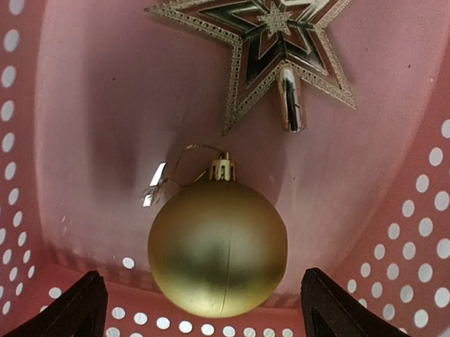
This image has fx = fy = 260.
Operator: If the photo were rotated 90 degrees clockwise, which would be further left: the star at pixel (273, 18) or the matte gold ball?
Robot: the matte gold ball
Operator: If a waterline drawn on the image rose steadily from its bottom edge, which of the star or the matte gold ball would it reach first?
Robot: the matte gold ball
